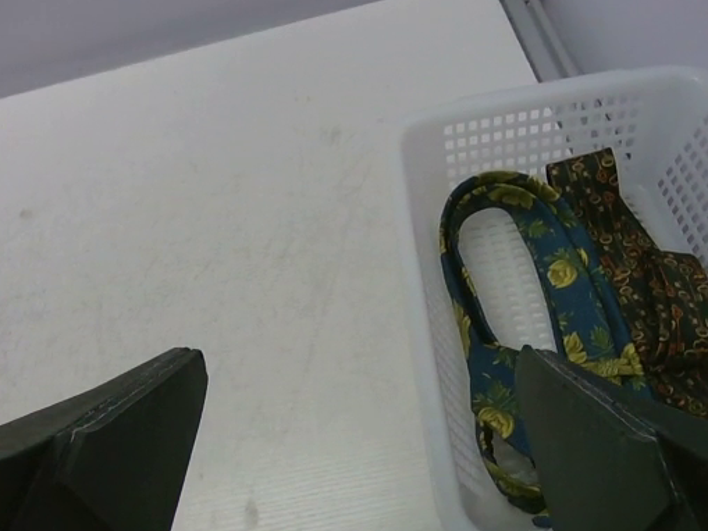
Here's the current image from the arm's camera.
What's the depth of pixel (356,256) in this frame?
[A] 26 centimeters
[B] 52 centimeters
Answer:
B
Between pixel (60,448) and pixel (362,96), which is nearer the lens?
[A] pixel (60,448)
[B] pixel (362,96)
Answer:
A
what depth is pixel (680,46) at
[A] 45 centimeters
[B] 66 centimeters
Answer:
A
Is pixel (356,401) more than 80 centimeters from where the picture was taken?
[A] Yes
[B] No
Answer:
B
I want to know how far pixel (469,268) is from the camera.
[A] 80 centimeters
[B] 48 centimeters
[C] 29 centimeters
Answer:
B
